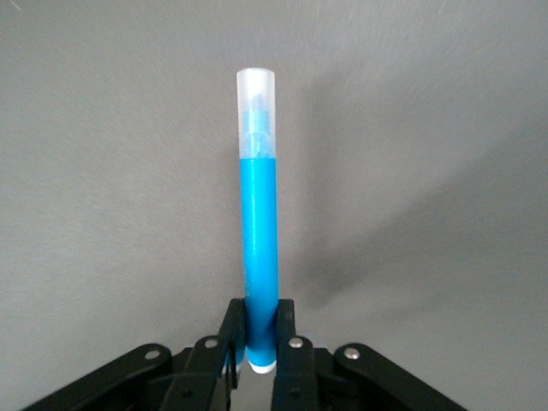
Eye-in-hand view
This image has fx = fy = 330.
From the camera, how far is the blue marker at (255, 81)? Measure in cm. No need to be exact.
Maybe 14 centimetres.

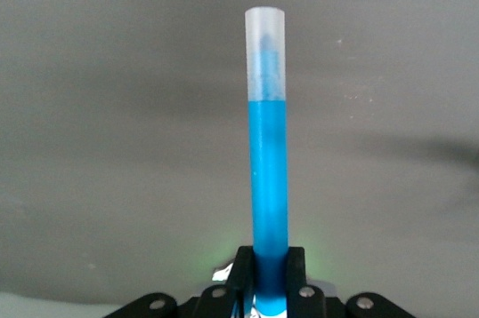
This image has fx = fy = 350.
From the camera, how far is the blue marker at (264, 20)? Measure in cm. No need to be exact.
Maybe 13 centimetres.

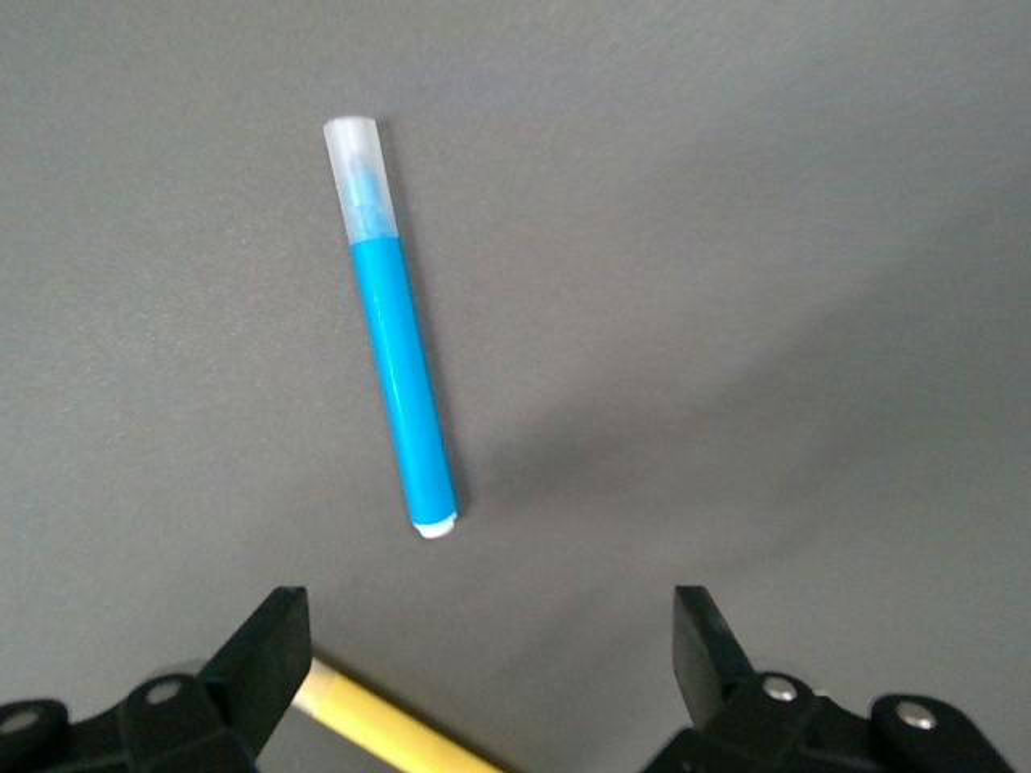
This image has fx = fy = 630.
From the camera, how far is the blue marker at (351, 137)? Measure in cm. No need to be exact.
Maybe 18 centimetres.

